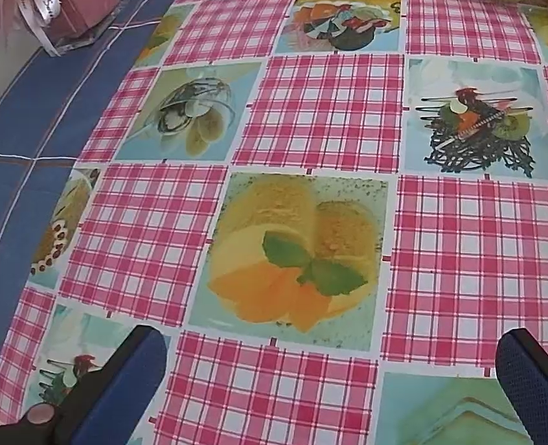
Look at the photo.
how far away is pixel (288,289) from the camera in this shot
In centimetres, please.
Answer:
24.2
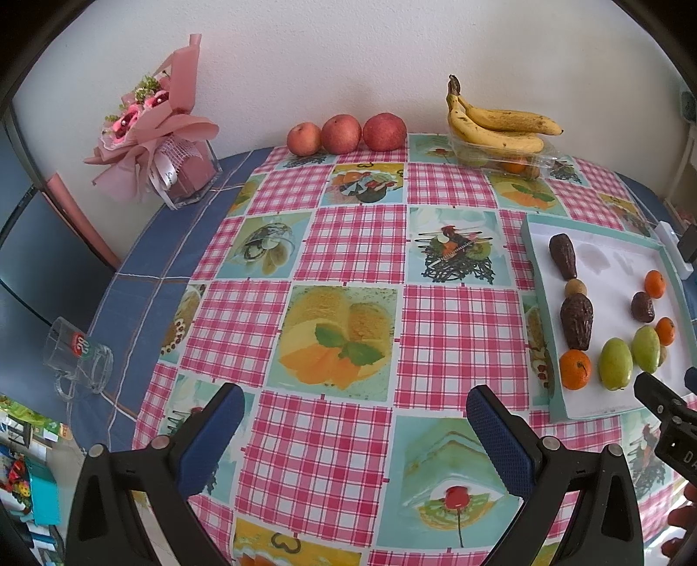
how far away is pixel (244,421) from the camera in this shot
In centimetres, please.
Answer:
22.4
